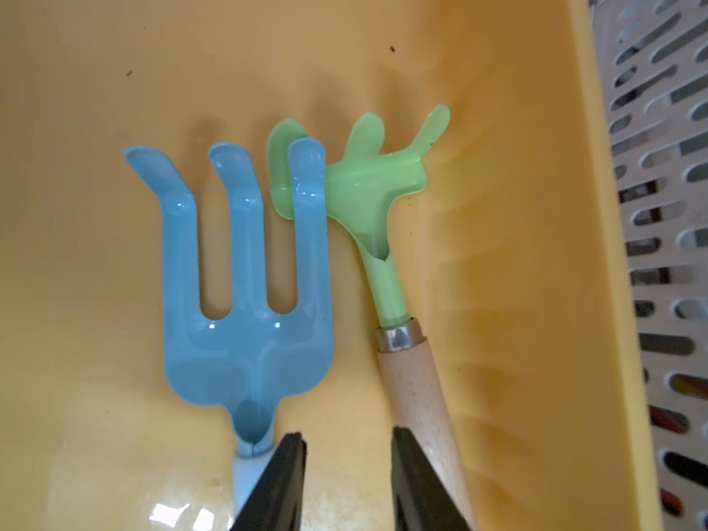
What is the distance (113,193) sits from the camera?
121mm

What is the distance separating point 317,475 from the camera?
127mm

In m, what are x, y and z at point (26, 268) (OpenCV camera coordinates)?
(-0.124, 0.001, 0.112)

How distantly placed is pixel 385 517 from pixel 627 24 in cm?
25.1

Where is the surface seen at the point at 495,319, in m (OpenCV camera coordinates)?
(0.054, 0.020, 0.118)

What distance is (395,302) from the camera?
13.1cm

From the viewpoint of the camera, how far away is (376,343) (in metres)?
0.137

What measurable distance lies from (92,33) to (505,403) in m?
0.216

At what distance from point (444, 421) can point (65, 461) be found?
0.143 m

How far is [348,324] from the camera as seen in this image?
136mm

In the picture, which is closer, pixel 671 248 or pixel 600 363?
pixel 600 363

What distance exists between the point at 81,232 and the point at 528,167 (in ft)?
0.543

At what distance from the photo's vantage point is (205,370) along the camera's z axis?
118 mm

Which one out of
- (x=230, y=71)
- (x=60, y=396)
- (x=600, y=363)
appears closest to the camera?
(x=600, y=363)

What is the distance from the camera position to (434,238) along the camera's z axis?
14.3cm

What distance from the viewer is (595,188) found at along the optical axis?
0.278 feet

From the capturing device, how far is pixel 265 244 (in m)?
0.132

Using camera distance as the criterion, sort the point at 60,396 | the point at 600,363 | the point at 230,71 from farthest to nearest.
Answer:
the point at 230,71
the point at 60,396
the point at 600,363

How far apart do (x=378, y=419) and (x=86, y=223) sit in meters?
0.141

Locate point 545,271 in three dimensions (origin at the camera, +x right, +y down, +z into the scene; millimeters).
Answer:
(60, 2, 98)

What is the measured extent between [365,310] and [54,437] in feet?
0.411

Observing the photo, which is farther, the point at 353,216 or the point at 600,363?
the point at 353,216
